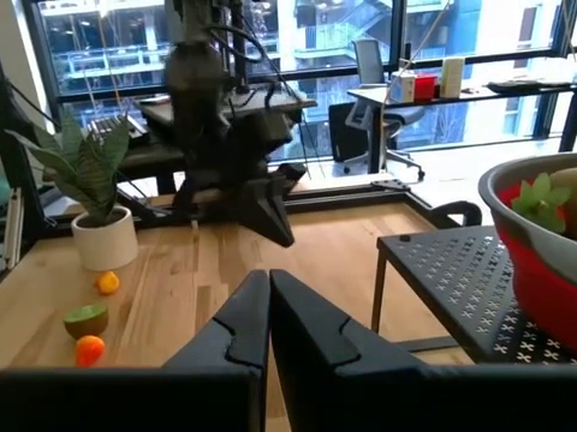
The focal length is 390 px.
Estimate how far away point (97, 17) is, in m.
3.340
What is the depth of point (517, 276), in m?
0.234
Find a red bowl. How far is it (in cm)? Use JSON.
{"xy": [569, 312], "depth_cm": 19.5}
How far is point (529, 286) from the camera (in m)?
0.219
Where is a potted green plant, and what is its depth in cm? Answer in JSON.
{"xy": [79, 156], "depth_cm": 55.6}
